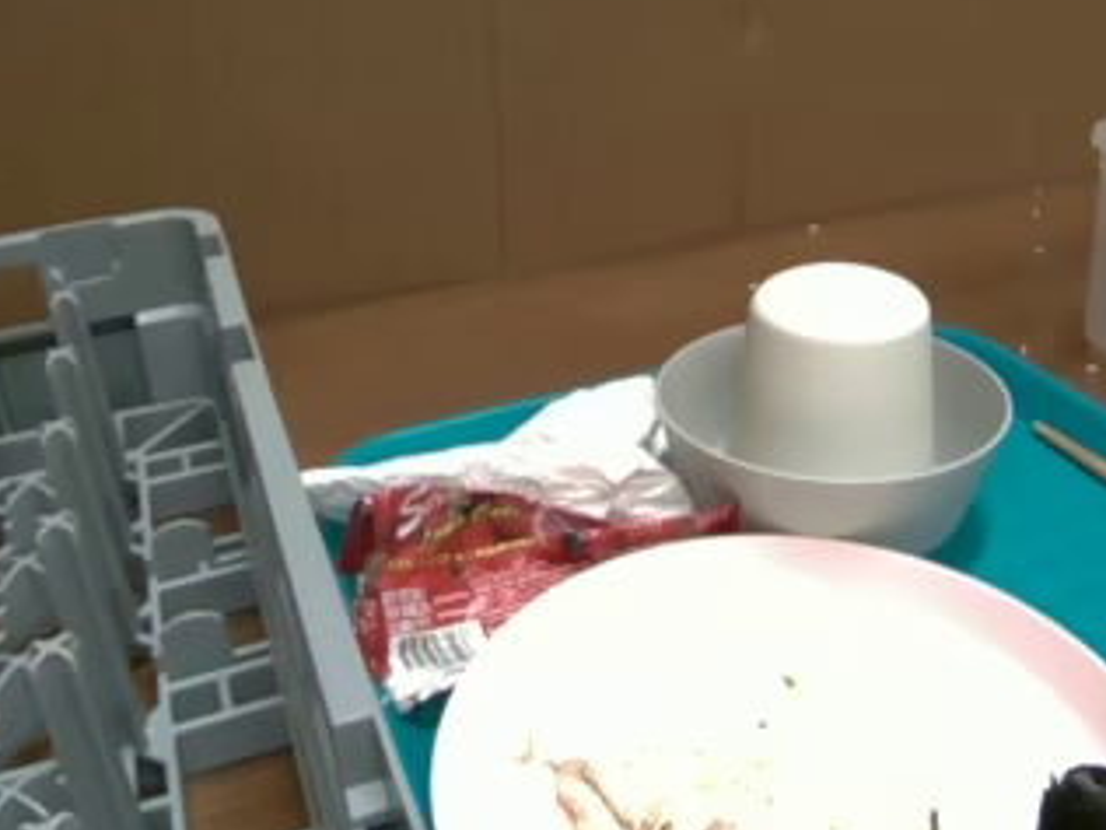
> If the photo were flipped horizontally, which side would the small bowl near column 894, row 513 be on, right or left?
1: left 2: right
1
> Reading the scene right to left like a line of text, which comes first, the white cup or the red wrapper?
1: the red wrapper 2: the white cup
2
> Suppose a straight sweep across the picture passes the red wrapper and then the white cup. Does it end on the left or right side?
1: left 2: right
2
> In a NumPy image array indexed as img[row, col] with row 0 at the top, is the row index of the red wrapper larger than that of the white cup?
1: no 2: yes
2
